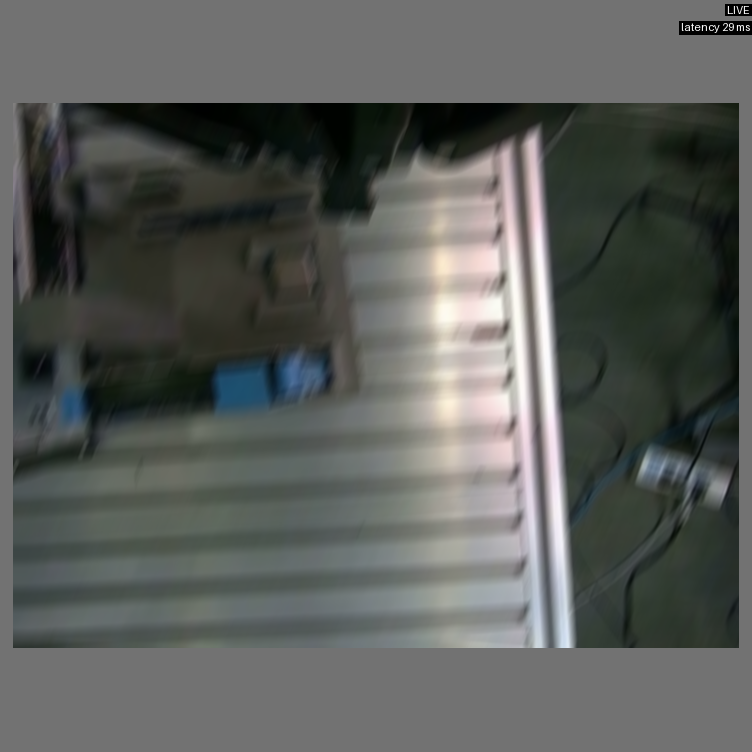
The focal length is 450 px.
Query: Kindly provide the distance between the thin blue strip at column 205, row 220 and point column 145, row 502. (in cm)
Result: 24.4 cm
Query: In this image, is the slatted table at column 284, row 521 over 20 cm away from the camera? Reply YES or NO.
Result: YES
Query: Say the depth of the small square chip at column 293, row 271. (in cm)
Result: 35.8 cm
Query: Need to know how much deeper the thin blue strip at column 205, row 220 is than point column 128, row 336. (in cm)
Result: 6.4 cm
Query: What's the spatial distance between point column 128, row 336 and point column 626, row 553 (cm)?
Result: 136.7 cm
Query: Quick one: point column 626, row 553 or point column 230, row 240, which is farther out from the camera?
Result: point column 626, row 553
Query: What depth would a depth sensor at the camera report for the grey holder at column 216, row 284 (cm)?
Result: 36.9 cm
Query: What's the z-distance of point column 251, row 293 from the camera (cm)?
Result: 36.9 cm
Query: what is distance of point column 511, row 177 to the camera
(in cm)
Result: 37.0 cm
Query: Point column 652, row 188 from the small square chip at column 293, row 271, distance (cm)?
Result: 121.2 cm
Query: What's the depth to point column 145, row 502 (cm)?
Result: 38.7 cm
